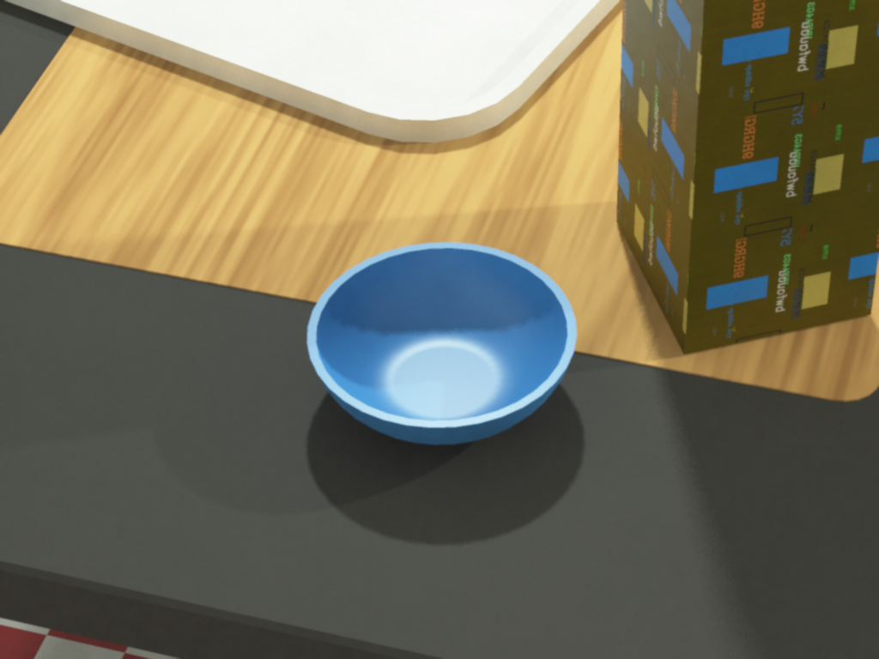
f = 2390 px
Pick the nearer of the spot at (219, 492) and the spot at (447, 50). The spot at (219, 492).
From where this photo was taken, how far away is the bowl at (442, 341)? 82.5 centimeters.
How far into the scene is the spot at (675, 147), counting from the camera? 78.1 centimeters.
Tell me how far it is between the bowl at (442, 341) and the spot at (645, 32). 12.8 centimeters.
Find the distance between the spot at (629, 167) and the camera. 84.1 centimeters.
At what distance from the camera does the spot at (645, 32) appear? 78.7 centimeters.
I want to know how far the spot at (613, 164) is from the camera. 89.9 centimeters.
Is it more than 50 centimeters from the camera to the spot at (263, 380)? Yes.
